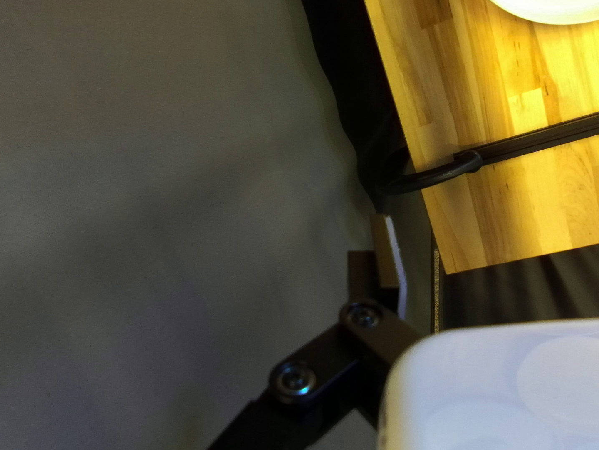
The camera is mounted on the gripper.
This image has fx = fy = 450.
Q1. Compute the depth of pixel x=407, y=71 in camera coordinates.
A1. 49.9 cm

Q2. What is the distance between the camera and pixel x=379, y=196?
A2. 57.2 cm

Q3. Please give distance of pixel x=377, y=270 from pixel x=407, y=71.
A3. 43.8 cm

